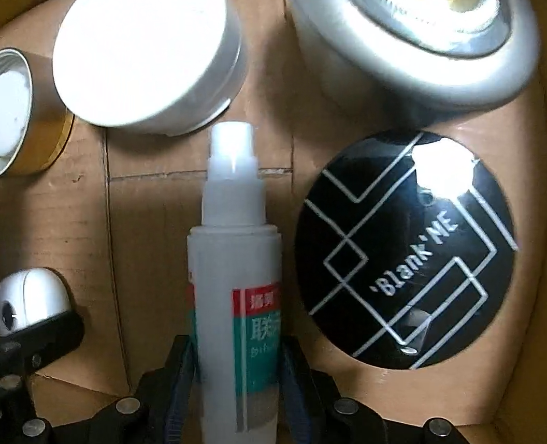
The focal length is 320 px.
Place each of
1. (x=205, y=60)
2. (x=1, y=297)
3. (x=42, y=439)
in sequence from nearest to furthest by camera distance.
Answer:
(x=42, y=439) < (x=205, y=60) < (x=1, y=297)

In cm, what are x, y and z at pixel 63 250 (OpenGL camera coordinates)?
(-10.1, -1.1, -13.1)

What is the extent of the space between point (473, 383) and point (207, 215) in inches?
5.66

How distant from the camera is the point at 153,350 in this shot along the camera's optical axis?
133 millimetres

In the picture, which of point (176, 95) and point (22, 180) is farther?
point (22, 180)

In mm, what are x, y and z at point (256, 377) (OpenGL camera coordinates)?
(-5, -51, -97)

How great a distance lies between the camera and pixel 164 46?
79 millimetres

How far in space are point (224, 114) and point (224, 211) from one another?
0.137ft

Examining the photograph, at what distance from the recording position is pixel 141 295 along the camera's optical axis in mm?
130

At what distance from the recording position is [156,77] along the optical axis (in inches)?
3.18

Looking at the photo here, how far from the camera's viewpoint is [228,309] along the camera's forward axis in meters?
0.094

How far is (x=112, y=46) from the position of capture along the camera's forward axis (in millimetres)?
80

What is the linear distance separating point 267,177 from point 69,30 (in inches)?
3.60

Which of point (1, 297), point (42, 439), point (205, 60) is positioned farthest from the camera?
point (1, 297)

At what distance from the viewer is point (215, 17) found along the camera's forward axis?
7.6cm

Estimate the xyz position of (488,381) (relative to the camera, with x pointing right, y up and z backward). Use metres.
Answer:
(0.110, -0.073, -0.117)

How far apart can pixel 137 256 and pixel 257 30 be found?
0.348 ft

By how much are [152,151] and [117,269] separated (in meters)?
0.055

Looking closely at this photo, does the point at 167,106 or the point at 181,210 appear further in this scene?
the point at 181,210

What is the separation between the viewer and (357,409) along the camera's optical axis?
7.2cm

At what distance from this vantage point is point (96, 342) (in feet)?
0.447

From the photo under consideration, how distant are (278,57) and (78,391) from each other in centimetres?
19.9

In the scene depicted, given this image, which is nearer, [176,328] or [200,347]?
[200,347]
